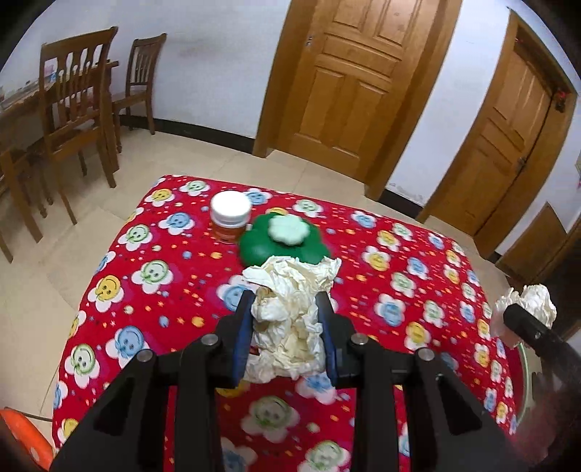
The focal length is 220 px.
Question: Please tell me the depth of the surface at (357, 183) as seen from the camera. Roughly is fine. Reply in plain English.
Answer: The z-distance from the camera to the surface at (357, 183) is 165 centimetres.

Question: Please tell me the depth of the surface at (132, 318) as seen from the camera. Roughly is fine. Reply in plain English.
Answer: The z-distance from the camera to the surface at (132, 318) is 15 centimetres.

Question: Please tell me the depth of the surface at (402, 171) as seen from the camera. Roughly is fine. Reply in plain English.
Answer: The z-distance from the camera to the surface at (402, 171) is 133 centimetres.

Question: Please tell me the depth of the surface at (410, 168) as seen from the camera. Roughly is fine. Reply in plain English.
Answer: The z-distance from the camera to the surface at (410, 168) is 129 centimetres.

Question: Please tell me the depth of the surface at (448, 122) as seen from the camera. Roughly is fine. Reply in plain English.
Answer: The z-distance from the camera to the surface at (448, 122) is 99 centimetres.

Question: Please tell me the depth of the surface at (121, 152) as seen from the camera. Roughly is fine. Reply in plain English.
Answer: The z-distance from the camera to the surface at (121, 152) is 126 centimetres.

